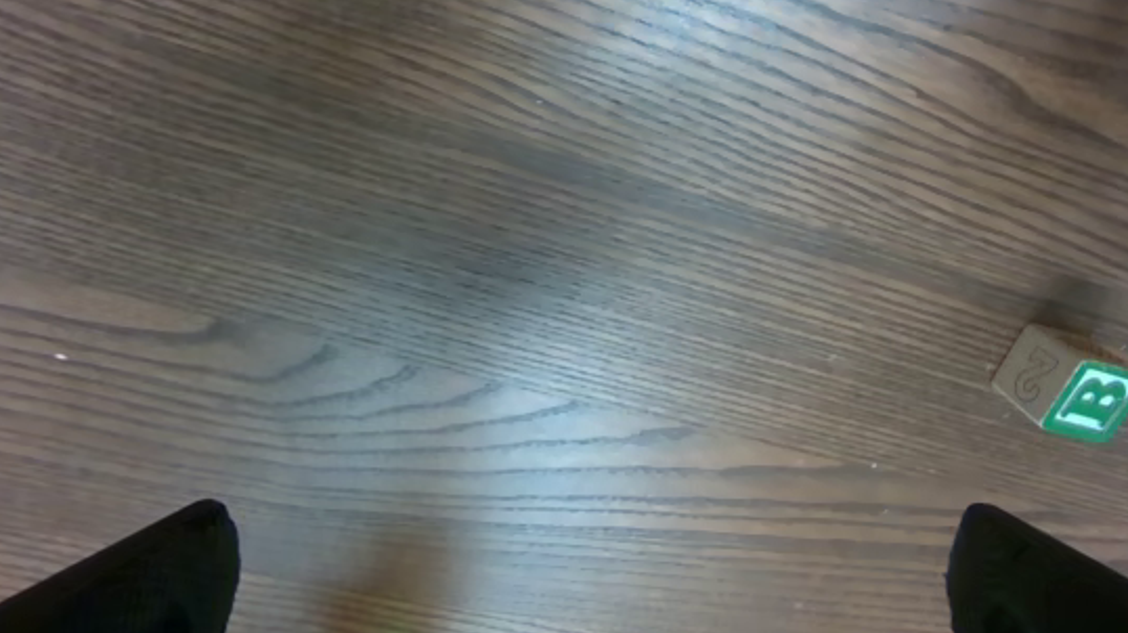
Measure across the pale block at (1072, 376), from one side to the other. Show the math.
Actual span ≈ 3.4 cm
Edges: (1044, 428), (1090, 345)
Apparent span = sqrt((1090 - 1044)^2 + (428 - 345)^2) = 95 px
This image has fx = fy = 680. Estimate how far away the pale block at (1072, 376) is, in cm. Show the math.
Distance = focal length * actual span / apparent span = 680 * 3.4 / 95 = 24.3 cm
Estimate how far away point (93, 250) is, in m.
0.229
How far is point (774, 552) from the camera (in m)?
0.304
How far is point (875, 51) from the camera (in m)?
0.216
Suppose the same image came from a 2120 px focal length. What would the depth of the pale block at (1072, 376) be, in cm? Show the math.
Distance = focal length * actual span / apparent span = 2120 * 3.4 / 95 = 75.9 cm
